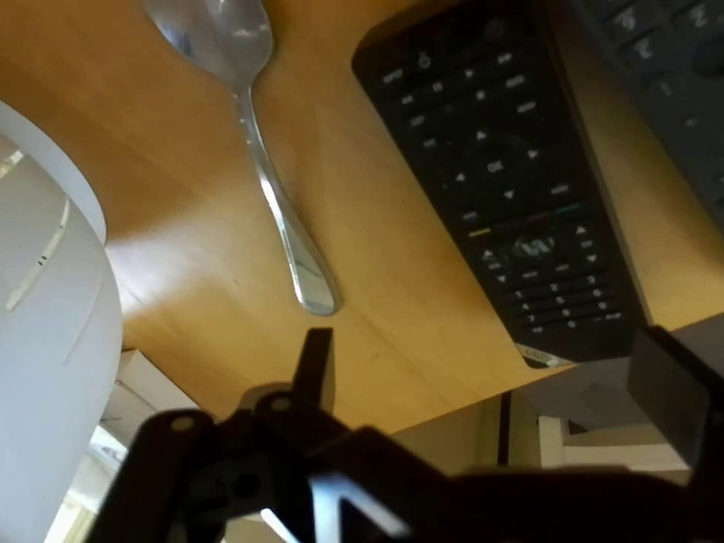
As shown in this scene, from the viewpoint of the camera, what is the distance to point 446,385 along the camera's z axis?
33.1 centimetres

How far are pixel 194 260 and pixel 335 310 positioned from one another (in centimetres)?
7.9

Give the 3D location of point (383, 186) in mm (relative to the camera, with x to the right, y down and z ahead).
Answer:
(9, -35, 230)

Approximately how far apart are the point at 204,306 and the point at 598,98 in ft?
0.78

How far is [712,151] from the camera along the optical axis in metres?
0.16

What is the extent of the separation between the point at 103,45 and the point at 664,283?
0.24 meters

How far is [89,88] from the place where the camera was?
0.748 ft

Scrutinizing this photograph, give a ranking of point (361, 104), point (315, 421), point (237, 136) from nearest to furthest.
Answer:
point (315, 421) < point (361, 104) < point (237, 136)

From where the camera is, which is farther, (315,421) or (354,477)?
(315,421)

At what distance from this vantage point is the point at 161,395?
0.39 meters

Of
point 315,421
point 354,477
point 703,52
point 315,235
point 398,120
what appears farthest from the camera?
point 315,235

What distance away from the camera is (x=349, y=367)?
0.34m

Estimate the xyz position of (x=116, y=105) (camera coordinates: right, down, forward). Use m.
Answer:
(-0.101, -0.068, 0.231)

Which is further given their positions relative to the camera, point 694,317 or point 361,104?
point 694,317

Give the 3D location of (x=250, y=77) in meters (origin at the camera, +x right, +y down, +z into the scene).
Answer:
(-0.040, -0.071, 0.204)

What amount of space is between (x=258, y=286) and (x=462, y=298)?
0.11m

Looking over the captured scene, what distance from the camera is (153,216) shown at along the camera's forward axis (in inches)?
10.92

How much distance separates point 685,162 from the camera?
169 mm

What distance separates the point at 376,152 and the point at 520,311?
3.47 inches

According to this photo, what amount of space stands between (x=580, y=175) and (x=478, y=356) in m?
0.15

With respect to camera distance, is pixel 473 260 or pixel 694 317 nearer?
pixel 473 260

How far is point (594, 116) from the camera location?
18.6 centimetres

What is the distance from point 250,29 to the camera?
0.19m
